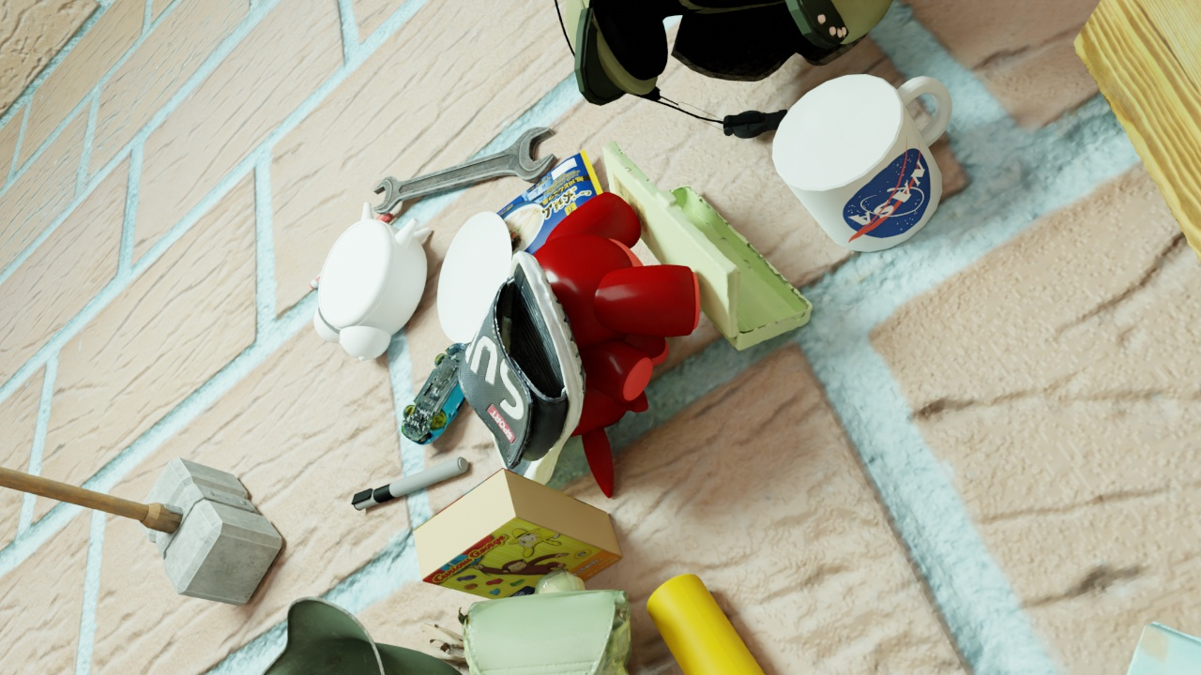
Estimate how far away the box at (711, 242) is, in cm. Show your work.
Edges: (602, 148), (788, 331)
True size parallel to the image plane: about 20.1 cm
Size in pixels = sqrt((788 - 602)^2 + (331 - 148)^2) = 261 px
Focal length: about 860 px
Depth = focal length * true size / size in pixels = 860 * 20.1 / 261 = 66.2 cm
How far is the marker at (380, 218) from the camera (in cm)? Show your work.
Edges: (310, 286), (389, 213)
True size parallel to the image plane: about 13.1 cm
Size in pixels = sqrt((389 - 310)^2 + (286 - 213)^2) = 108 px
Depth = focal length * true size / size in pixels = 860 * 13.1 / 108 = 104.3 cm
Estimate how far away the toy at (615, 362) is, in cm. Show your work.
Edges: (556, 227), (612, 495)
True size parallel to the image plane: about 21.4 cm
Size in pixels = sqrt((612 - 556)^2 + (495 - 227)^2) = 274 px
Depth = focal length * true size / size in pixels = 860 * 21.4 / 274 = 67.2 cm
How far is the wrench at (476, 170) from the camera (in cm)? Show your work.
Edges: (377, 213), (553, 154)
True size parallel to the image plane: about 20.8 cm
Size in pixels = sqrt((553 - 377)^2 + (213 - 154)^2) = 186 px
Depth = focal length * true size / size in pixels = 860 * 20.8 / 186 = 96.2 cm
